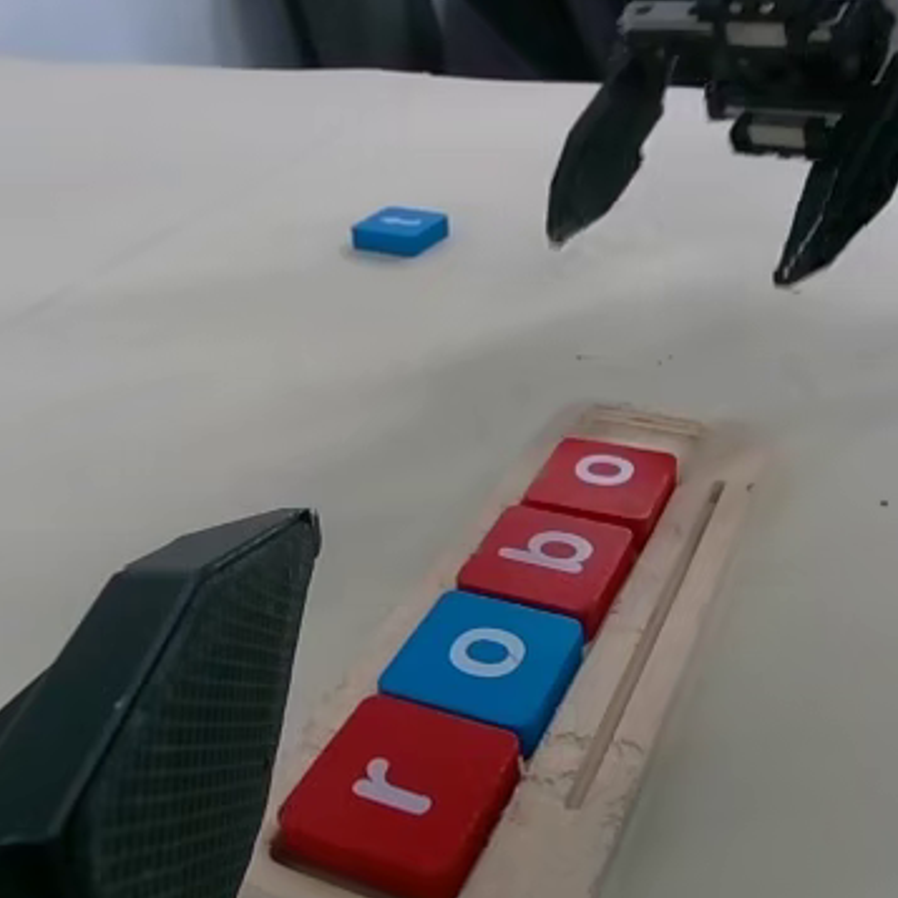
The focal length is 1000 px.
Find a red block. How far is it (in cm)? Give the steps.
Position in the image: (396, 808)
Edges: (311, 767), (492, 829)
Size in pixels = sqrt((492 - 311)**2 + (829 - 767)**2) = 191 px
Physical size ~ 2.9 cm
Depth = focal length * physical size / size in pixels = 1000 * 2.9 / 191 = 15.2 cm
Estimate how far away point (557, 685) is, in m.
0.170
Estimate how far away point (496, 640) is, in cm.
17.8
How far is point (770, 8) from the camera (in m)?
0.255
